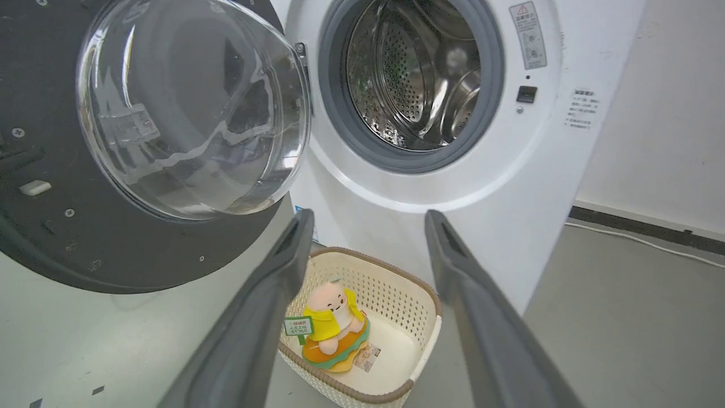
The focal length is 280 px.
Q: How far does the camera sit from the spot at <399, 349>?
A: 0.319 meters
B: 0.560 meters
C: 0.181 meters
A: B
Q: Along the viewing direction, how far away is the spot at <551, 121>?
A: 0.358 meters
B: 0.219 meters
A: A
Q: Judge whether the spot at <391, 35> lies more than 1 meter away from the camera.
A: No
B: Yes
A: A
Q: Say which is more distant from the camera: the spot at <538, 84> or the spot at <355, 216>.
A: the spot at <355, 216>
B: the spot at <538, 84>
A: A
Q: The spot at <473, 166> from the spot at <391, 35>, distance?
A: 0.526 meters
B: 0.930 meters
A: A
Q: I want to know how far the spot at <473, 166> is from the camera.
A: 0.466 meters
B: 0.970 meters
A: A
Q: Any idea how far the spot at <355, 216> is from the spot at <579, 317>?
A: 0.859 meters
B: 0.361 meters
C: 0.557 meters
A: C
